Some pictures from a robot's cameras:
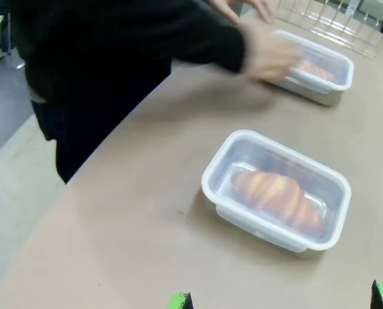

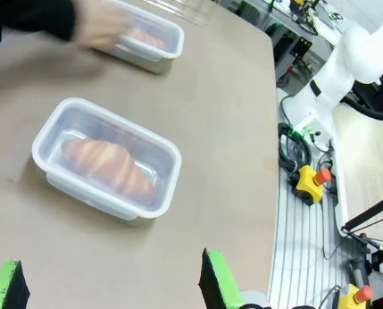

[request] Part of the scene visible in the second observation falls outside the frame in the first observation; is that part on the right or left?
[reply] right
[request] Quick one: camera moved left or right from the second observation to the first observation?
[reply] left
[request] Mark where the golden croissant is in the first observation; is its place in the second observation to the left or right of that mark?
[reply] left
